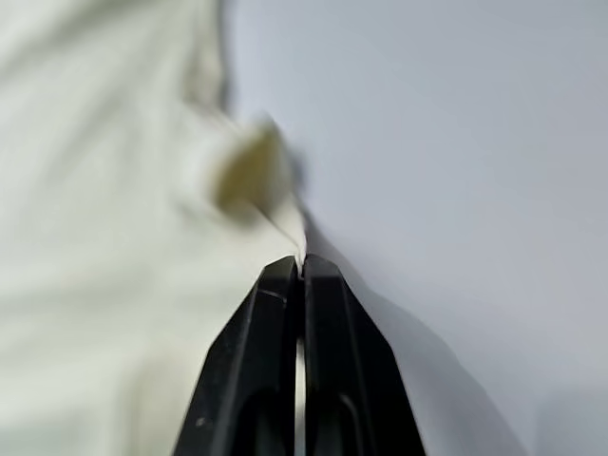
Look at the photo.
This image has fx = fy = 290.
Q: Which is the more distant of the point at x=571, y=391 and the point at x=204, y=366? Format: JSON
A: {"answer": "point at x=571, y=391"}
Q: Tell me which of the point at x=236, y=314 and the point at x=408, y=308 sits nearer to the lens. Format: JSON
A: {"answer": "point at x=236, y=314"}
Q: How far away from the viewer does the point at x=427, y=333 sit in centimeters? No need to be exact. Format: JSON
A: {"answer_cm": 11}
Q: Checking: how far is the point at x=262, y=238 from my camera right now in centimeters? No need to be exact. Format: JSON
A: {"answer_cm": 12}
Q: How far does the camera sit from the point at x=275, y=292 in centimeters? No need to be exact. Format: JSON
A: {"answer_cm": 7}
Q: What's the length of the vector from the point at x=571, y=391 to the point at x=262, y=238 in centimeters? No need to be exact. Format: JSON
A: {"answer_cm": 12}
